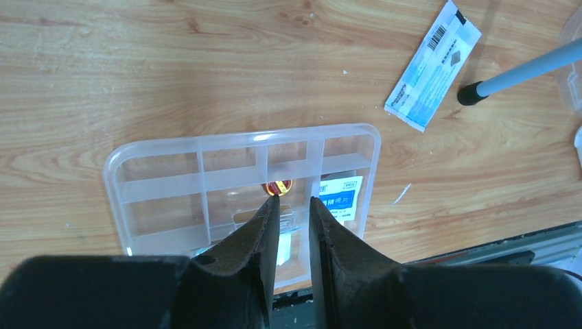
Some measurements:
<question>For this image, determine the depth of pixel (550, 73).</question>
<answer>0.338 m</answer>
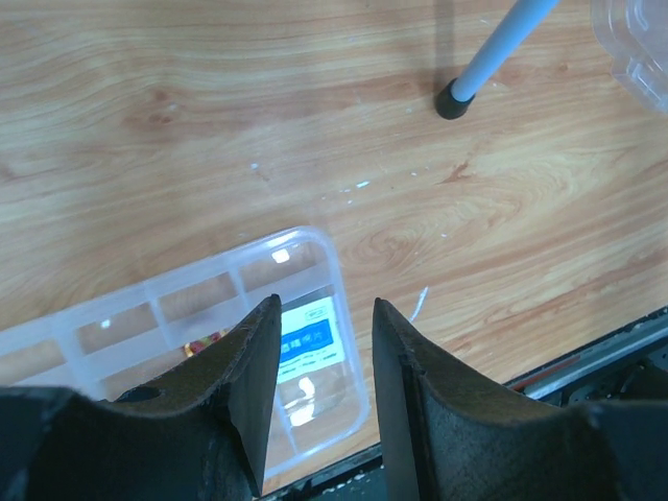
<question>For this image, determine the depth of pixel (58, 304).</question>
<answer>0.229 m</answer>
